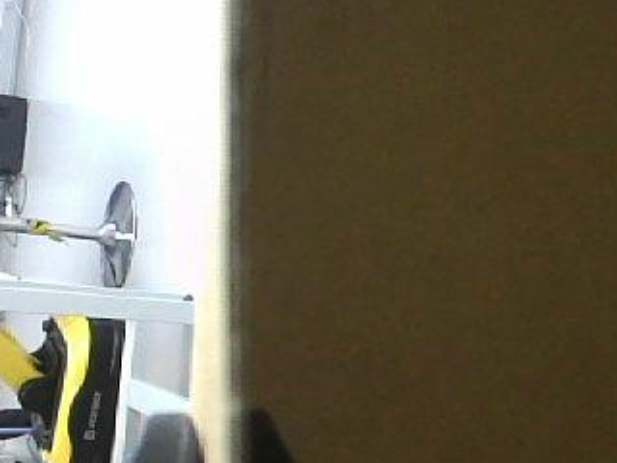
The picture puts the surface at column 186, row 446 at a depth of 0.10 m.
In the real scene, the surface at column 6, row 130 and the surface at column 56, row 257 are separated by 1.27 m, point to point.
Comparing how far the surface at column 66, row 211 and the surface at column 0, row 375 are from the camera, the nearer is the surface at column 0, row 375.
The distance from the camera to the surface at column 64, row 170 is 4.65 m.
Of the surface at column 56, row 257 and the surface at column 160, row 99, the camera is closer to the surface at column 160, row 99.
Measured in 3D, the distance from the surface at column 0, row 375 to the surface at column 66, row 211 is 1.17 m.
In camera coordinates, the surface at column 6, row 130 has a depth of 5.41 m.
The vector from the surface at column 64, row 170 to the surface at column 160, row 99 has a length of 1.28 m.
